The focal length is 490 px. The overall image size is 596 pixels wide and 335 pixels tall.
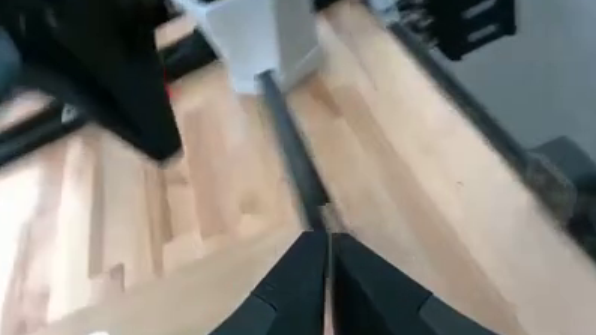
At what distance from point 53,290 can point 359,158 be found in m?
0.344

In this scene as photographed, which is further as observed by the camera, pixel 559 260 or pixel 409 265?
pixel 409 265

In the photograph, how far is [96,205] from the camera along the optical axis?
56.4 cm

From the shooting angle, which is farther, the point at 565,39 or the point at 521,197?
the point at 565,39

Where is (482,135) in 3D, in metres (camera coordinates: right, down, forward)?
(0.164, -0.028, 0.439)

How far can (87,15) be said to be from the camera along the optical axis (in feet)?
0.614

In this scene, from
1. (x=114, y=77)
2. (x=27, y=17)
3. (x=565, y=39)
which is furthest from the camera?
(x=565, y=39)

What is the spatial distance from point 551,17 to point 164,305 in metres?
1.741

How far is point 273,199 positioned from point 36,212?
0.328m

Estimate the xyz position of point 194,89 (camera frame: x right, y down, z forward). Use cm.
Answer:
(-14.1, -10.6, 65.5)

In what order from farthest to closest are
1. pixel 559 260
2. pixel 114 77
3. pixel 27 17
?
pixel 559 260 > pixel 114 77 > pixel 27 17

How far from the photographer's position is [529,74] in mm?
1548

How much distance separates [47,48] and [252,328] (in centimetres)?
17.7

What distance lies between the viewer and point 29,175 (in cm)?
65.9

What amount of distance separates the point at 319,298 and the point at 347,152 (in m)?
0.414

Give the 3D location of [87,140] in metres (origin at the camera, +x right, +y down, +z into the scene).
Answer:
(-0.291, -0.037, 0.662)

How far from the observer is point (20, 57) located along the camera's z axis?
0.611ft

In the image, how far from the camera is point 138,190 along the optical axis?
0.556m

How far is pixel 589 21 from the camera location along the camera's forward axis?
160.6 centimetres

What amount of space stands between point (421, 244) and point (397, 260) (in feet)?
0.077

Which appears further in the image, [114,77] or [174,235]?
[174,235]

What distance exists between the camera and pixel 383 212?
421 millimetres

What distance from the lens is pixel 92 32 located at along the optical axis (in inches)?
7.51
